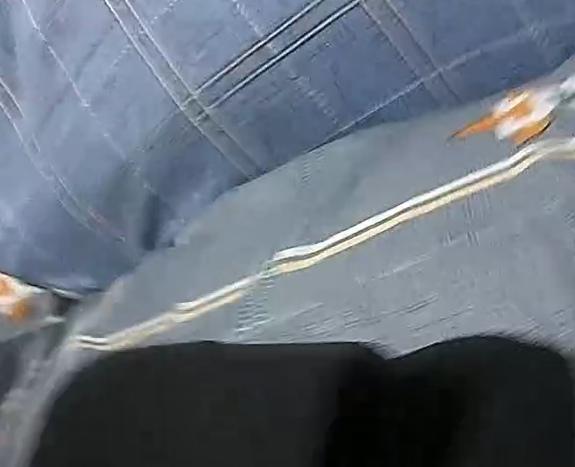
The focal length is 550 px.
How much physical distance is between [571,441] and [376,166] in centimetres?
22.2

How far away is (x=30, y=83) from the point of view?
452 millimetres

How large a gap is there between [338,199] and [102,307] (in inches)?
9.90

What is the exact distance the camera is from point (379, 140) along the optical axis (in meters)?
0.354

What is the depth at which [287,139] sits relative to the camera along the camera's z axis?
41.0cm

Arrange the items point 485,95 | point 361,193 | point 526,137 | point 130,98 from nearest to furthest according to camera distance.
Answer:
point 526,137 < point 361,193 < point 485,95 < point 130,98

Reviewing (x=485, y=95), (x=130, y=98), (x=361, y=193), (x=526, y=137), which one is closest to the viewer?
(x=526, y=137)

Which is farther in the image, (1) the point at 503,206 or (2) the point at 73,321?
(2) the point at 73,321

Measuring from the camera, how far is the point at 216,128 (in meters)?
0.415

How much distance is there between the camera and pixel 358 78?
37.4 cm

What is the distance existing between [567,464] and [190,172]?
0.372 m

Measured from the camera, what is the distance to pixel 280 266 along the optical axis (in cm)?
28.7

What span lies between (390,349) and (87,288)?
426 mm

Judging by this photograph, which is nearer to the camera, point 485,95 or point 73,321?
point 485,95

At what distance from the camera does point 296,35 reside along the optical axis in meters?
0.369

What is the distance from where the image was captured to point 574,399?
0.129 meters

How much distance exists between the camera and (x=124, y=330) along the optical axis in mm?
369

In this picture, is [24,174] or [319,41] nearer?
[319,41]

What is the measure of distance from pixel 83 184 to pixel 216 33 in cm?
18.5

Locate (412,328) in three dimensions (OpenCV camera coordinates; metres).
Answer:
(0.045, 0.033, 0.192)

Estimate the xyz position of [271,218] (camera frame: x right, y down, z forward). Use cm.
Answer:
(-1.0, -0.9, 34.6)

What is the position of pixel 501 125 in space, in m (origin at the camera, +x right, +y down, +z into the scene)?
(0.113, -0.062, 0.276)

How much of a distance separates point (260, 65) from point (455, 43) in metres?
0.136
